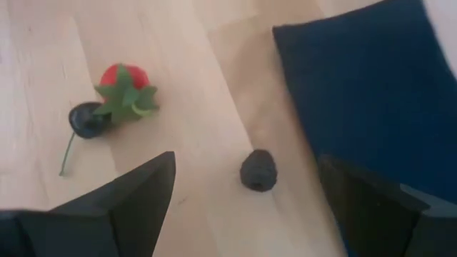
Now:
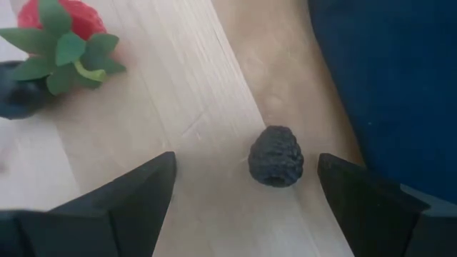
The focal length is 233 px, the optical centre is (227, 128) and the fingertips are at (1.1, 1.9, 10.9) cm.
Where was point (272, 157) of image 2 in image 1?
[256, 169]
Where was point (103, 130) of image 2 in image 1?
[141, 149]
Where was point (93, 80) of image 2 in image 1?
[138, 115]
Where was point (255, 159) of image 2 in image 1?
[245, 171]
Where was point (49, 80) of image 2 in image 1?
[112, 114]
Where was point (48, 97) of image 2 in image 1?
[109, 125]
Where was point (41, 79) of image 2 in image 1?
[109, 114]
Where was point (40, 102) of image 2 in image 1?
[103, 128]
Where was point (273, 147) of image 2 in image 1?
[257, 162]
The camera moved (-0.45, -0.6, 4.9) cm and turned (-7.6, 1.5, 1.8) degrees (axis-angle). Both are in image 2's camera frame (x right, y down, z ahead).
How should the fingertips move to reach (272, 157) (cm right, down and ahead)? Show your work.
Match in image 1: (256, 169)
Lens distortion: small
With the camera's turn undone = (256, 169) rotated by (7.6, -1.5, -1.8) degrees = (250, 137)
Shift in x = 250 - 272 = -22 px
Pixels from centre = 250 - 227 = 23 px
Depth = (focal length * move right - pixels from centre * move ahead) / shift = (233 * (-0.45) - 23 * 4.9) / (-22) = (-104.85 - 112.7) / (-22) = -217.55 / (-22) = 9.9 cm
Right of the camera = (x - centre x) * depth / focal length = (272 - 227) * 9.9 / 233 = 1.9 cm
Down from the camera = (y - centre y) * depth / focal length = (157 - 128) * 9.9 / 233 = 1.2 cm
Offset = (right, down, depth) - fingertips = (1.9, 1.2, 9.9) - (1.1, 1.9, 10.9) = (0.8, -0.7, -1.0) cm
Between the fingers? yes
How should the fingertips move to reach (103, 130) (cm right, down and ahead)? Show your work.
Match in image 1: (141, 149)
Lens distortion: small
With the camera's turn undone = (141, 149) rotated by (7.6, -1.5, -1.8) degrees = (135, 121)
Shift in x = 135 - 103 = 32 px
Pixels from centre = 135 - 227 = -92 px
Depth = (focal length * move right - pixels from centre * move ahead) / shift = (233 * (-0.45) - (-92) * 4.9) / 32 = (-104.85 - (-450.8)) / 32 = 345.95 / 32 = 10.8 cm
Right of the camera = (x - centre x) * depth / focal length = (103 - 227) * 10.8 / 233 = -5.7 cm
Down from the camera = (y - centre y) * depth / focal length = (130 - 128) * 10.8 / 233 = 0.1 cm
Offset = (right, down, depth) - fingertips = (-5.7, 0.1, 10.8) - (1.1, 1.9, 10.9) = (-6.8, -1.8, -0.1) cm
Between the fingers? no
